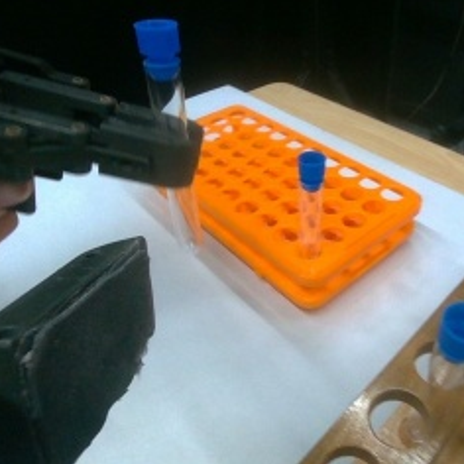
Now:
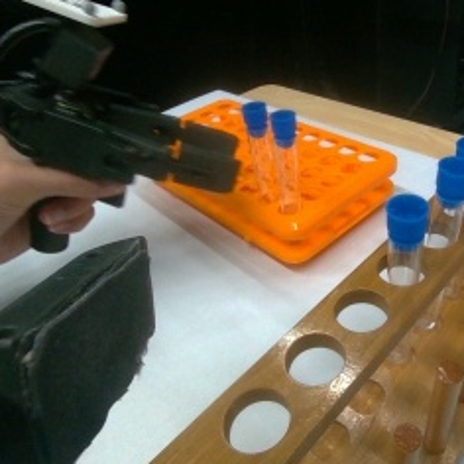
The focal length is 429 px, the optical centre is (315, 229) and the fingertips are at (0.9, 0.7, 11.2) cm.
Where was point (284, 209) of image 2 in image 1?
[303, 250]
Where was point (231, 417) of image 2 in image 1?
out of view
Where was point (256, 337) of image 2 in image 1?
[261, 381]
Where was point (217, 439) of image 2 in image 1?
out of view
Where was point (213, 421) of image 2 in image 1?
out of view
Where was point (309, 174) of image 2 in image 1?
[330, 208]
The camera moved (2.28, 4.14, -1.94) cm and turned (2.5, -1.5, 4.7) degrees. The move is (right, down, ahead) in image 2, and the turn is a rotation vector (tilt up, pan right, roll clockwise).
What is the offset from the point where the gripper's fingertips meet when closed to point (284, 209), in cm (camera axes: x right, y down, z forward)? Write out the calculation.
Match in image 1: (303, 250)
Lens distortion: small
Corrected for the turn = (303, 250) rotated by (-2.5, 1.5, -4.7) degrees = (317, 269)
Parallax in y = 269 - 209 = 60 px
Pixels from centre = 269 - 229 = 40 px
Depth = (focal length * move down - pixels from centre * move ahead) / parallax = (429 * 4.14 - 40 * (-1.94)) / 60 = (1776.06 - (-77.6)) / 60 = 1853.66 / 60 = 30.9 cm
Right of the camera = (x - centre x) * depth / focal length = (284 - 315) * 30.9 / 429 = -2.2 cm
Down from the camera = (y - centre y) * depth / focal length = (209 - 229) * 30.9 / 429 = -1.4 cm
From the fingertips = (right, down, depth) - fingertips = (-2.2, -1.4, 30.9) - (0.9, 0.7, 11.2) = (-3.1, -2.1, 19.7) cm
Between the fingers? no
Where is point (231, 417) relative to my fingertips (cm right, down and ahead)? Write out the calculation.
Match in image 1: out of view, so can't triangulate
Depth by eye: about 14.9 cm
Right of the camera = (x - centre x) * depth / focal length = (231 - 315) * 14.9 / 429 = -2.9 cm
Down from the camera = (y - centre y) * depth / focal length = (417 - 229) * 14.9 / 429 = 6.5 cm
From the fingertips = (right, down, depth) - fingertips = (-2.9, 6.5, 14.9) - (0.9, 0.7, 11.2) = (-3.8, 5.8, 3.7) cm
Between the fingers? no
